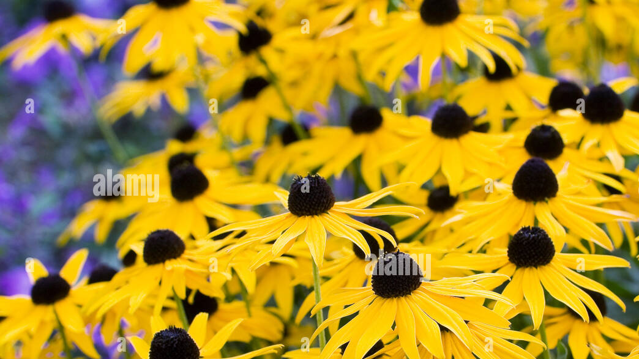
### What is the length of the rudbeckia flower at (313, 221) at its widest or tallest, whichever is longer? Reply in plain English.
Estimated 7.0 centimetres.

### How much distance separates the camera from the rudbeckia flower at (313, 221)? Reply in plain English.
Approximately 40.9 centimetres.

